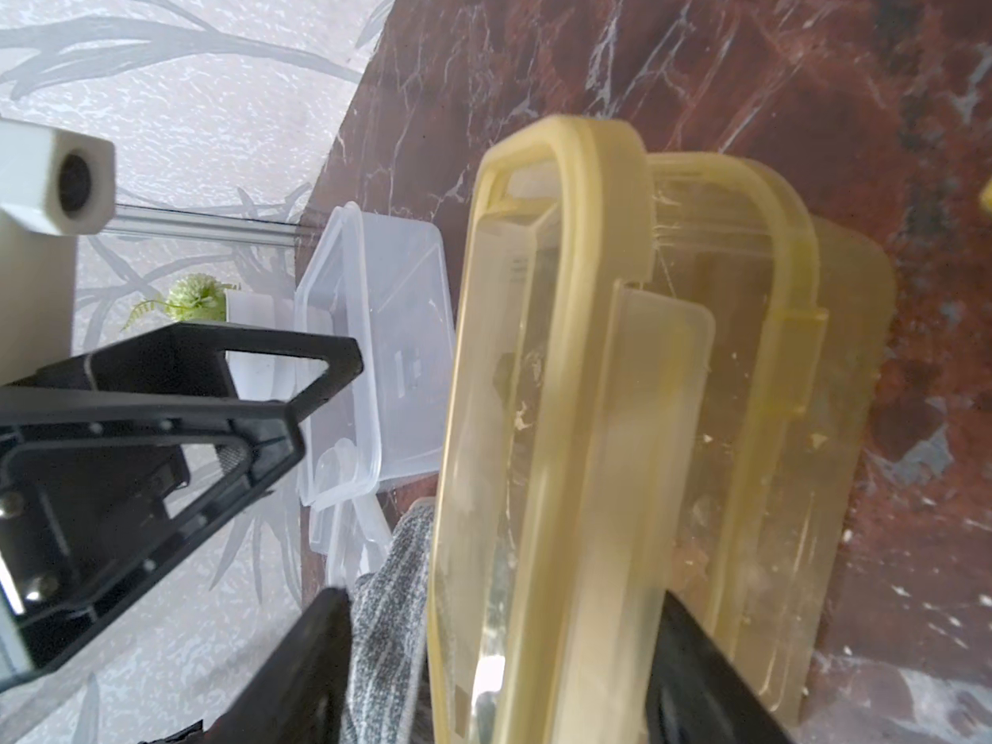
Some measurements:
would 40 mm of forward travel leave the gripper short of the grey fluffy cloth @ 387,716 yes
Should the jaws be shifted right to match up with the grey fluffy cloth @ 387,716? no
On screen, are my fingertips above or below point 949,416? below
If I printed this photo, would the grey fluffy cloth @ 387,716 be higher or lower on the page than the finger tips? lower
